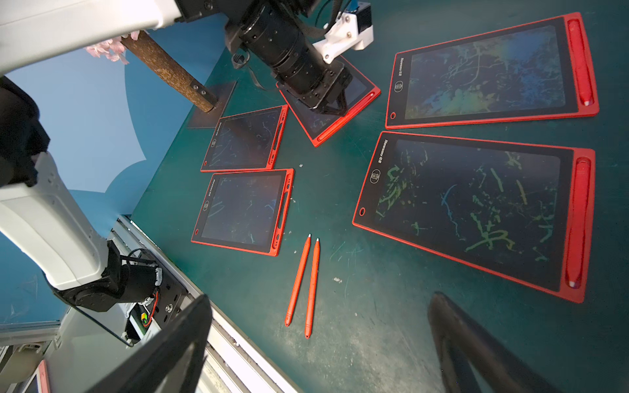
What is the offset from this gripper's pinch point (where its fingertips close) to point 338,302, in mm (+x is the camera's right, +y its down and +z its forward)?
(30, 93, 193)

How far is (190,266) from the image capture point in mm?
438

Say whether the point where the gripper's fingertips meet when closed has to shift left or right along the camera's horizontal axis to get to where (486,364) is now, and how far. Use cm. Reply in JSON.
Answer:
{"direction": "right", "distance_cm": 5.0}

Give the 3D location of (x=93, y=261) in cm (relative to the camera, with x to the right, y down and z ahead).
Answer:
(-33.3, 10.9, 33.1)

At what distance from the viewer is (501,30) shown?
0.317m

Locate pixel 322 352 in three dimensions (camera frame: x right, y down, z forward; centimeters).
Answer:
(1.0, 19.6, 27.5)

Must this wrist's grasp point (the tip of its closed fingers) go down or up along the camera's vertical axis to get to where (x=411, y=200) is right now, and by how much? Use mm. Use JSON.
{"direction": "up", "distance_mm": 30}

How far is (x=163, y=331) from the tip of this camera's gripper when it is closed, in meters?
0.055

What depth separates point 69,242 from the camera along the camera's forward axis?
0.986 ft

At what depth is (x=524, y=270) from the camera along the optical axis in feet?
0.716

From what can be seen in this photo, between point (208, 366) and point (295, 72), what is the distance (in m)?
0.421

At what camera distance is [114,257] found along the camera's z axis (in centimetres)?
38.6

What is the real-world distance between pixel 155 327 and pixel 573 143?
2.206ft

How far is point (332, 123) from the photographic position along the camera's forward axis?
40.1 cm

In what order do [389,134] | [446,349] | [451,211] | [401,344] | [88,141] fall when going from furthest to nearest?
1. [88,141]
2. [389,134]
3. [451,211]
4. [401,344]
5. [446,349]

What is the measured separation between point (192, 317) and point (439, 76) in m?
0.400

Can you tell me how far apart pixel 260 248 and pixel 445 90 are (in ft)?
1.209

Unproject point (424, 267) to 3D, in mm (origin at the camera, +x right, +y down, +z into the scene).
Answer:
(128, 91, 258)

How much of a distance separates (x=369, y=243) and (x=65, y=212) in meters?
0.401

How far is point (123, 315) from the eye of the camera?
0.476 m

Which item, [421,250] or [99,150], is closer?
[421,250]

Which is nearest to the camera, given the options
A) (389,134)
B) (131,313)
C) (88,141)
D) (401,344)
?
(401,344)

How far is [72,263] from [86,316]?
299 mm

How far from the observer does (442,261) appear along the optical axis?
0.252 m

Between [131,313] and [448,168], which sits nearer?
[448,168]

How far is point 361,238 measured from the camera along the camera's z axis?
0.304 m

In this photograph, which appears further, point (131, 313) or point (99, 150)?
point (99, 150)
